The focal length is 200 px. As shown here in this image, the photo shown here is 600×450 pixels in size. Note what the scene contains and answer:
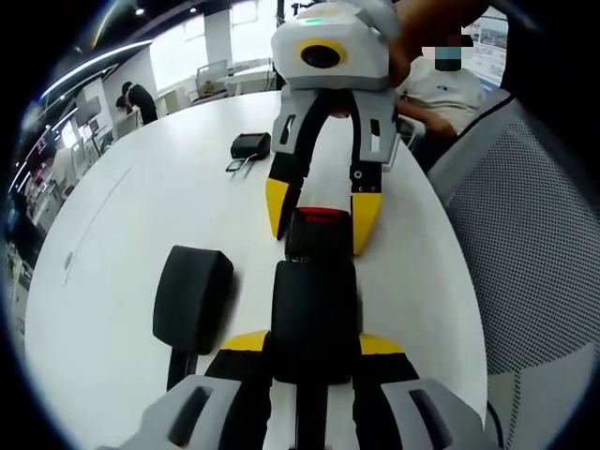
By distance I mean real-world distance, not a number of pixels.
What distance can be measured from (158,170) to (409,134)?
2.925ft

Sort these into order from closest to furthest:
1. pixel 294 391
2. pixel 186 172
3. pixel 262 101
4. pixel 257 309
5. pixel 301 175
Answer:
pixel 294 391, pixel 257 309, pixel 301 175, pixel 186 172, pixel 262 101

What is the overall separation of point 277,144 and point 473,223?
22.9 cm

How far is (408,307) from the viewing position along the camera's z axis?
131 millimetres

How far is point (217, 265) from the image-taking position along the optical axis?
12.5 centimetres

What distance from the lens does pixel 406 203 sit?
0.645ft

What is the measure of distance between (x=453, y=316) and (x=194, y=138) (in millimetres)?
494

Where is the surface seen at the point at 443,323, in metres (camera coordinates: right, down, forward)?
(0.106, 0.065, 0.120)

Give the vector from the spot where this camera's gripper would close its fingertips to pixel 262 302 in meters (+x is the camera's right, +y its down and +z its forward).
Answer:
(-0.037, -0.014, 0.020)

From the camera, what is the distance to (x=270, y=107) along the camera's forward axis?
41.1cm

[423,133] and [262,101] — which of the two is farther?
[423,133]

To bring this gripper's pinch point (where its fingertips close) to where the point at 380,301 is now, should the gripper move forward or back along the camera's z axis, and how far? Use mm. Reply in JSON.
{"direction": "forward", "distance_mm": 19}

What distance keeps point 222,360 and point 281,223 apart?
116mm

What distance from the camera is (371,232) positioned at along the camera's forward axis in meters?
0.172

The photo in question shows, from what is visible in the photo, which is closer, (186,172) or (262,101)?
(186,172)

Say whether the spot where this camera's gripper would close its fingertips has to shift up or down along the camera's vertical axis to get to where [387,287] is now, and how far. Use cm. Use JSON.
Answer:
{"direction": "up", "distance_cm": 2.3}

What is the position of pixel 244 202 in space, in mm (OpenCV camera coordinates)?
(-68, -41, 196)

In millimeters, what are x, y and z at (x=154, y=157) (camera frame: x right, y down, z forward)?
(-324, -174, 293)

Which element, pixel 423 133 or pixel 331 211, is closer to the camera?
pixel 331 211

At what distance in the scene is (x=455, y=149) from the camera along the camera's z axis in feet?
0.606

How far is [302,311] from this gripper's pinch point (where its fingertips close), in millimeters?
27

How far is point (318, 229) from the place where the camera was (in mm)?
143

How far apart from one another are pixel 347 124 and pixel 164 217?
34.5 centimetres

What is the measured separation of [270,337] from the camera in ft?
0.312

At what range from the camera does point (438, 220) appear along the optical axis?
0.183 meters

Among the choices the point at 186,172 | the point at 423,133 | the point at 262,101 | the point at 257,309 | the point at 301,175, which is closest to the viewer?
the point at 257,309

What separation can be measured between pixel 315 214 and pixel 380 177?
0.181 ft
